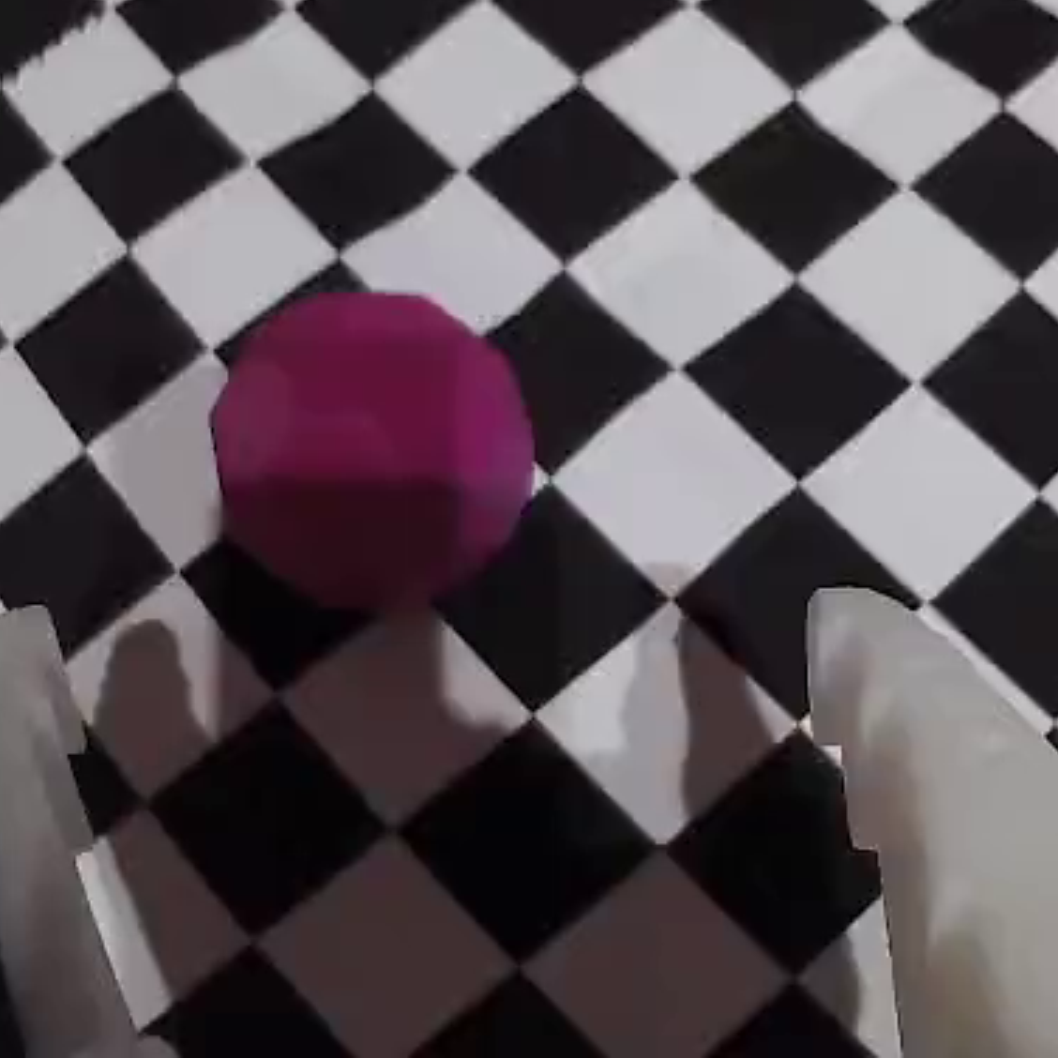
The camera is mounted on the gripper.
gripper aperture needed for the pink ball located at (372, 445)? 0.032 m
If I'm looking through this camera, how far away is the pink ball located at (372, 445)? 0.144 m
